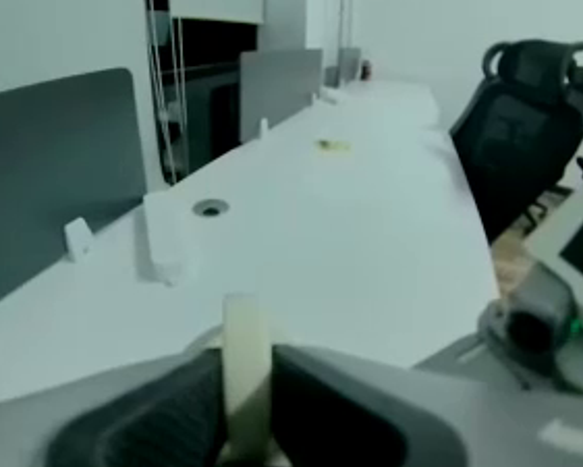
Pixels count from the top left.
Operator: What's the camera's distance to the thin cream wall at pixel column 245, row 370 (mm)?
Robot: 99 mm
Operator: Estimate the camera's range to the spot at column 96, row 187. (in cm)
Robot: 40.0 cm
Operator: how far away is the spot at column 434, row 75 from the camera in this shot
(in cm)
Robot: 237.9 cm
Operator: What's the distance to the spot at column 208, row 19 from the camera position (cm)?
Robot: 92.5 cm
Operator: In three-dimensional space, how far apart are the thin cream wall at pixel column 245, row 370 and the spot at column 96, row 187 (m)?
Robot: 0.419 m
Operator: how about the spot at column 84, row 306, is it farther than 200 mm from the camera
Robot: yes
